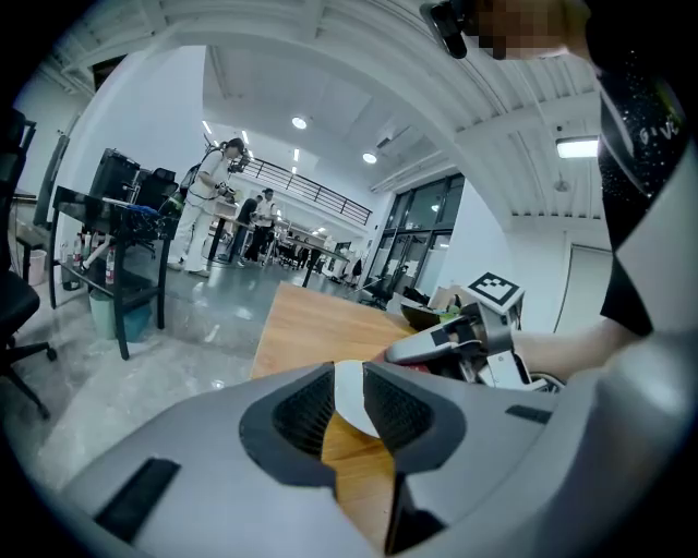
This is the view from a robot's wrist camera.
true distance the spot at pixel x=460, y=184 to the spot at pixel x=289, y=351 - 586.0cm.
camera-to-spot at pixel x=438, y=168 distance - 416.3cm.
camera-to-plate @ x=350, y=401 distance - 17.6cm.
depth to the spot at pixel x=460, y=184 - 392.2cm.
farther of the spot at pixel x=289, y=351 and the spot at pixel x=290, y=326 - The spot at pixel x=290, y=326.
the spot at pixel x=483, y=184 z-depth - 169.1cm.
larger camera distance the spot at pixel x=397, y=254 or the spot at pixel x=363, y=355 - The spot at pixel x=397, y=254.
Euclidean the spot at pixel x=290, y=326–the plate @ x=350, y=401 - 22.3cm.
